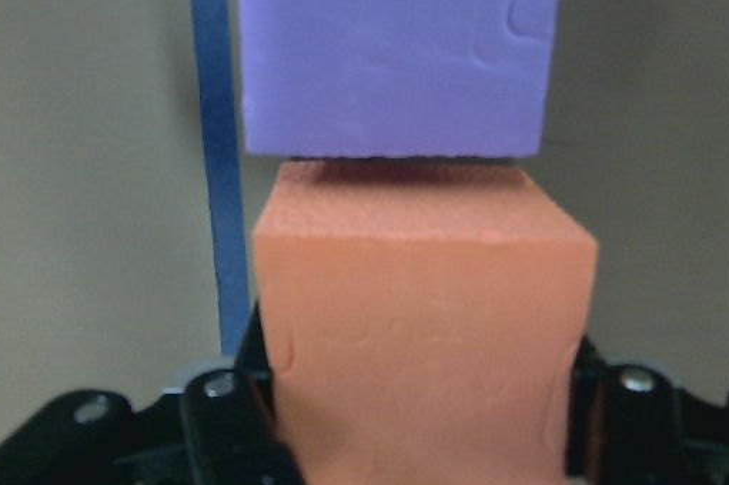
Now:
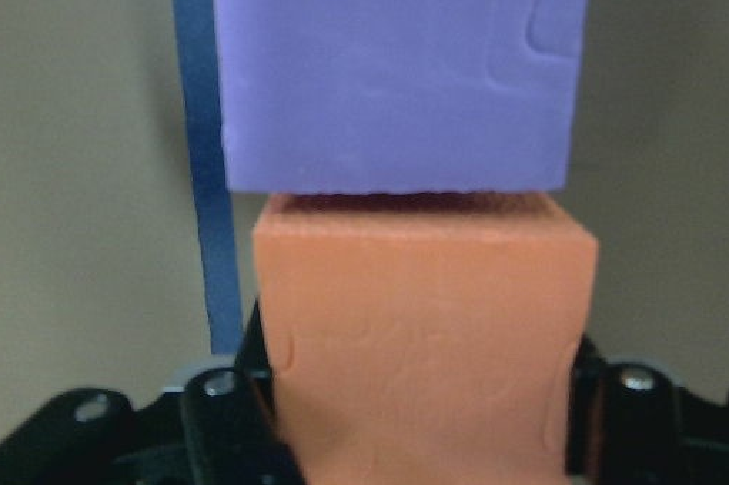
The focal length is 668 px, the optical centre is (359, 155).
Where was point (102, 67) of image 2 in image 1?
[123, 46]
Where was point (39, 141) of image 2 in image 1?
[64, 114]
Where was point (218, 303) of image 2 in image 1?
[226, 265]
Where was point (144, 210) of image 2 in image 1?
[160, 178]
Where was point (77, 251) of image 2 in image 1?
[97, 216]
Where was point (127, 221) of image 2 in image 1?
[144, 189]
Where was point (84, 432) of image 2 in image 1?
on the gripper
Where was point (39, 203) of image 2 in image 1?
[63, 171]
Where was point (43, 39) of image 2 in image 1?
[70, 19]
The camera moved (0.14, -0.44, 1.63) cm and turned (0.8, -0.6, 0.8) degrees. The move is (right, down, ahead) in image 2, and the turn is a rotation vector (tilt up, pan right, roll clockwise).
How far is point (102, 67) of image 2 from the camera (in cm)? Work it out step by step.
In image 1: (123, 46)
Lens distortion: small
Without the rotation = (123, 46) rotated by (-0.8, 0.6, -0.8) degrees = (130, 59)
Parallax in x = 130 - 102 = 28 px
Pixels from centre = 130 - 359 = -229 px
Depth = (focal length * move right - pixels from centre * move ahead) / parallax = (668 * 0.14 - (-229) * 1.63) / 28 = (93.52 - (-373.27)) / 28 = 466.79 / 28 = 16.7 cm
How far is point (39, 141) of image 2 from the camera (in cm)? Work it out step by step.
In image 1: (64, 114)
Lens distortion: small
Without the rotation = (64, 114) rotated by (-0.8, 0.6, -0.8) degrees = (72, 128)
Parallax in x = 72 - 39 = 33 px
Pixels from centre = 72 - 359 = -287 px
Depth = (focal length * move right - pixels from centre * move ahead) / parallax = (668 * 0.14 - (-287) * 1.63) / 33 = (93.52 - (-467.81)) / 33 = 561.33 / 33 = 17.0 cm
